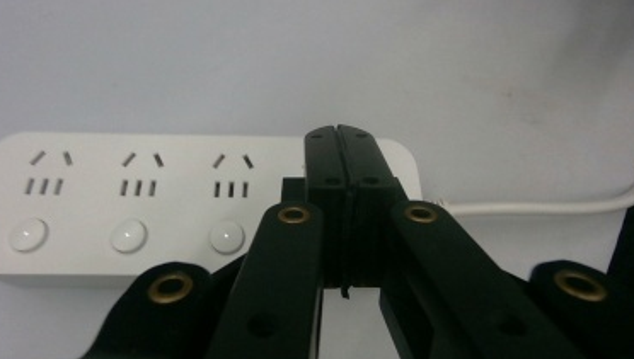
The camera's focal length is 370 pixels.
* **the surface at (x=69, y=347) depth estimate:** 16.6 centimeters
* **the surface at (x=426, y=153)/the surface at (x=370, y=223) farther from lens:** The surface at (x=426, y=153)
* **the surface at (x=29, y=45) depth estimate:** 23.2 centimeters
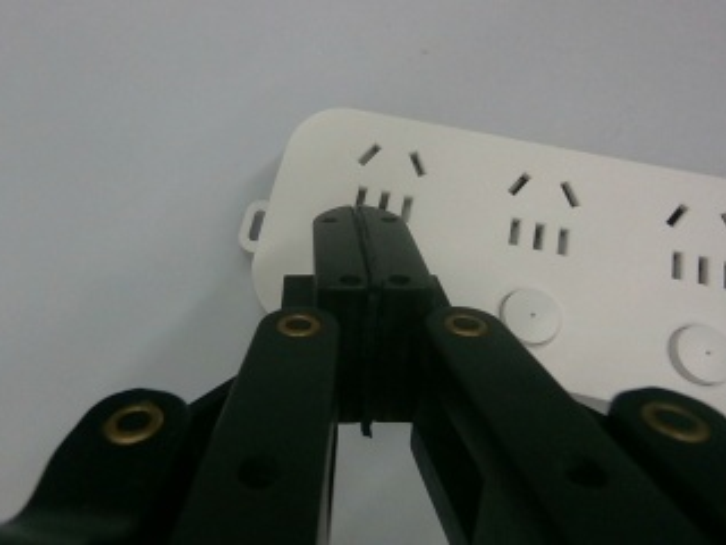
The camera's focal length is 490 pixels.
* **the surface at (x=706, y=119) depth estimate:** 18.5 centimeters
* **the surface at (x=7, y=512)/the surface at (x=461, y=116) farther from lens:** The surface at (x=461, y=116)
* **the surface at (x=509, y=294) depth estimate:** 13.0 centimeters
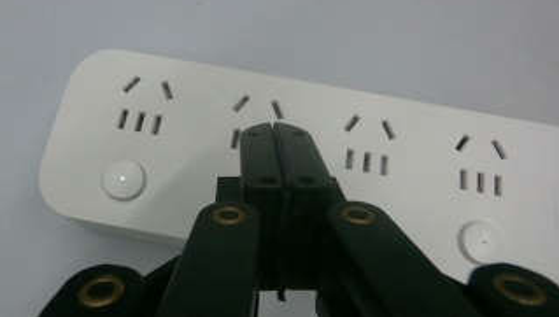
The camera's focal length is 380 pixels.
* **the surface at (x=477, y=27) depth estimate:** 20.4 centimeters
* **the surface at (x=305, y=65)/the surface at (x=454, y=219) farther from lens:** The surface at (x=305, y=65)
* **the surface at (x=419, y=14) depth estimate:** 20.3 centimeters
